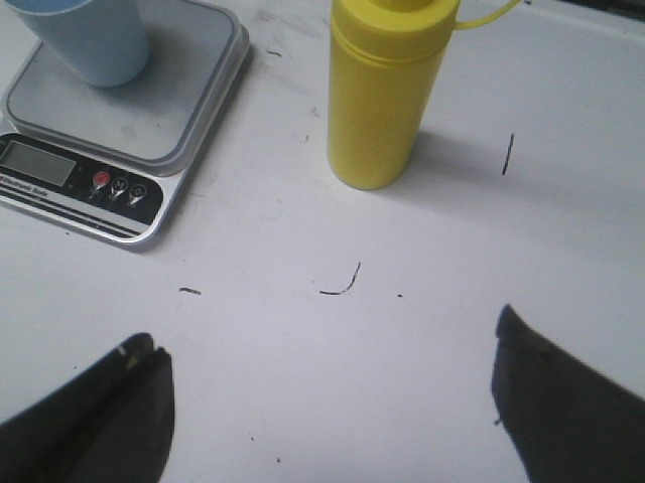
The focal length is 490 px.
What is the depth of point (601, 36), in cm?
43.3
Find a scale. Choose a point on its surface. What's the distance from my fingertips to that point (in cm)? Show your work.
Where the fingertips would meet: at (332, 365), depth ~ 11.7 cm
Scale: at (97, 160), depth ~ 36.3 cm
Forward = object depth - fingertip depth = 36.3 - 11.7 = 24.6 cm
Right of the fingertips ~ -16.5 cm
Down from the fingertips ~ -8.2 cm
Total distance = sqrt(forward**2 + right**2 + down**2) = sqrt(24.6**2 + (-16.5)**2 + (-8.2)**2) = 30.7 cm
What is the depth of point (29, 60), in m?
0.38
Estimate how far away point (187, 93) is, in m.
0.37
